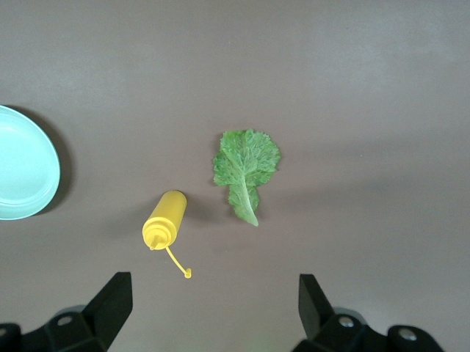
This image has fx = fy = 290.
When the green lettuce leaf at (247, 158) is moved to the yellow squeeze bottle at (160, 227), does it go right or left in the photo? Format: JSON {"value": "left"}
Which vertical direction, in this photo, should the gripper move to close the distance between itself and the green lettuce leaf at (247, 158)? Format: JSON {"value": "up"}
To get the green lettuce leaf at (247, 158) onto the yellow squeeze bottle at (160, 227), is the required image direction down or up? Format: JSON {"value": "down"}
